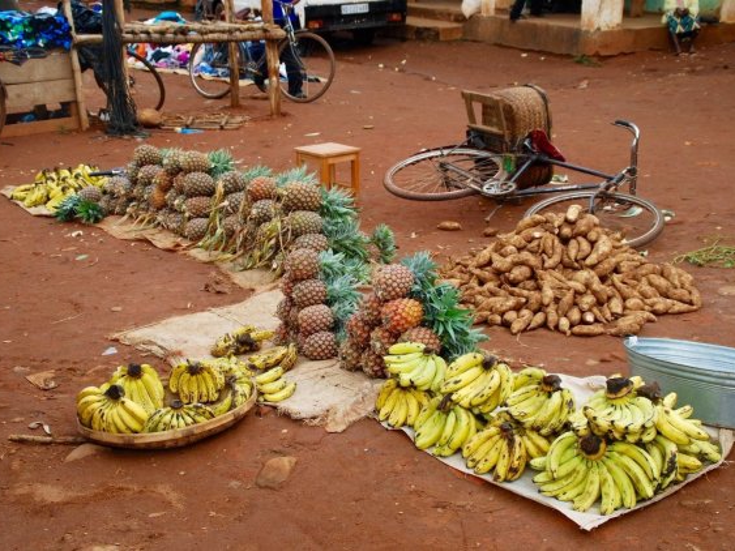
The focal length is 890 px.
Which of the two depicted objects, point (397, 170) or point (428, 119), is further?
point (428, 119)

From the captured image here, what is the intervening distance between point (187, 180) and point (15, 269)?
5.24 feet

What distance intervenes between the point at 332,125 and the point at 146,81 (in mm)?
4932

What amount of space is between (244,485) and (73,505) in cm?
77

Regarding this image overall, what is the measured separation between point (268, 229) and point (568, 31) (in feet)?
33.9

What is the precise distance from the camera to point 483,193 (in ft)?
25.0

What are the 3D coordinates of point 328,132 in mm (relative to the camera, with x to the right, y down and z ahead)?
(-513, -1873, 11648)

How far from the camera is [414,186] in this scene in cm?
843

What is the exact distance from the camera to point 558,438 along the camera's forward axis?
4.04 meters

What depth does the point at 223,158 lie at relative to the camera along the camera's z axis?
7.89 metres

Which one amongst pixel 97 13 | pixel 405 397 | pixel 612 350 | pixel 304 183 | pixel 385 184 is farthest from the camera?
pixel 97 13

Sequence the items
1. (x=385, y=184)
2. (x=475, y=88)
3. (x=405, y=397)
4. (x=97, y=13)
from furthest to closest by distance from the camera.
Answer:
(x=475, y=88)
(x=97, y=13)
(x=385, y=184)
(x=405, y=397)

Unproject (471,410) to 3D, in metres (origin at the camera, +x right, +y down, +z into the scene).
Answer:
(0.51, 0.66, 4.34)

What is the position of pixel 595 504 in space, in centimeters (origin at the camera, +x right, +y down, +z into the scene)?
(98, 98, 380)

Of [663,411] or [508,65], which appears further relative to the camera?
[508,65]

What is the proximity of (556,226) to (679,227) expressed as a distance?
5.90 ft

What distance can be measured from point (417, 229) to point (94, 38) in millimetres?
5935

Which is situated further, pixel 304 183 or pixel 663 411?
pixel 304 183

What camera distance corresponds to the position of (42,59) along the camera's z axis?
11365 millimetres

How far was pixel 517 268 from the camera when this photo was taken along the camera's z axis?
20.1ft

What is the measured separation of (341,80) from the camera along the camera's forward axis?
1514 centimetres

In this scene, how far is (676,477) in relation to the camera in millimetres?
3930

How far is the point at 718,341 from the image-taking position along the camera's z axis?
546 centimetres
